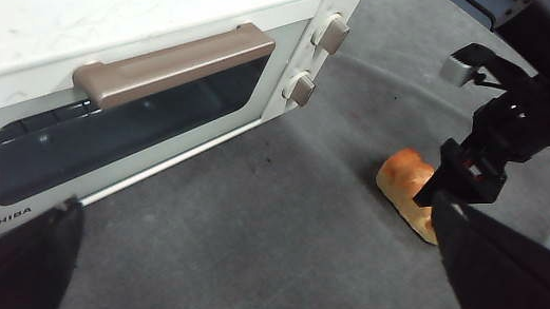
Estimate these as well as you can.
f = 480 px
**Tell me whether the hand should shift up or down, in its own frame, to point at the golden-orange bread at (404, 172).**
down

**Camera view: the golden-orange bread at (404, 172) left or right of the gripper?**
right

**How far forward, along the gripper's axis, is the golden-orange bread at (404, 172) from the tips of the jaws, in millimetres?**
approximately 349 millimetres

